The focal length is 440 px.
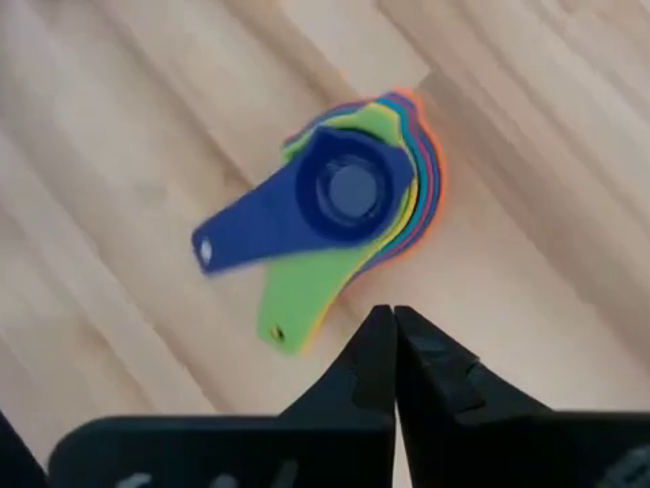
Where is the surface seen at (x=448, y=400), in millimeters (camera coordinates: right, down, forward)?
(18, 22, 61)

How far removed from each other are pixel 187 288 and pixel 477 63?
24.5 cm

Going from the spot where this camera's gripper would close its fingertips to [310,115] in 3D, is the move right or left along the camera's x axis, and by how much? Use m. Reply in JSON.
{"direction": "left", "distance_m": 0.026}

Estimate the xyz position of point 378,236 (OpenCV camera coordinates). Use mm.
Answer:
(25, -3, 205)

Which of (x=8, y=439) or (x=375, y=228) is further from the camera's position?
(x=8, y=439)

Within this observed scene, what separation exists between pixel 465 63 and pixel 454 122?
1.31 inches

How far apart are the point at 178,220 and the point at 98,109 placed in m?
0.104

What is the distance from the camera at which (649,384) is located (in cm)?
23.1

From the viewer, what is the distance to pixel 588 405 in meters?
0.244

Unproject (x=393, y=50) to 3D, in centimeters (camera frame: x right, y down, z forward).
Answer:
(4.1, -11.4, 25.8)

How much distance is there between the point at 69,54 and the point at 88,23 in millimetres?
28

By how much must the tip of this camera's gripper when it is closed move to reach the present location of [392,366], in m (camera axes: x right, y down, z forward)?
(-0.007, 0.001, -0.036)

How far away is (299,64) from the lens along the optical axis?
10.97 inches

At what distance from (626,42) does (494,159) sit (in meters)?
0.086

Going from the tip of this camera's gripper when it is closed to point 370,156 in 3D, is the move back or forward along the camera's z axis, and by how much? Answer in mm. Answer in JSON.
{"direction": "forward", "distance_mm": 94}

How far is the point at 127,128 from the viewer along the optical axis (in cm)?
33.1

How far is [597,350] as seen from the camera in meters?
0.238

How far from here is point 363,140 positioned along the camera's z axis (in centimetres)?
19.9

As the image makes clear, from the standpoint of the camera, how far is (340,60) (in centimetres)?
26.9

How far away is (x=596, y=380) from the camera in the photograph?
24.1 centimetres

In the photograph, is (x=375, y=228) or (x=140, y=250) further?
(x=140, y=250)

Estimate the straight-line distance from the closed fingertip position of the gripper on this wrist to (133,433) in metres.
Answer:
0.080

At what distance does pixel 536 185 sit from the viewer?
0.785 ft

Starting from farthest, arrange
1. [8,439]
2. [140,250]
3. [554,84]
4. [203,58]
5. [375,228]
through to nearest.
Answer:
[8,439], [140,250], [203,58], [554,84], [375,228]

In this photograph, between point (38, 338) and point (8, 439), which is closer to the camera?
point (38, 338)

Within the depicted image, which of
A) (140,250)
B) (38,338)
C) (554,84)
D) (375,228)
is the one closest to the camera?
(375,228)

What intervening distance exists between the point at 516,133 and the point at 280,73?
0.491 feet
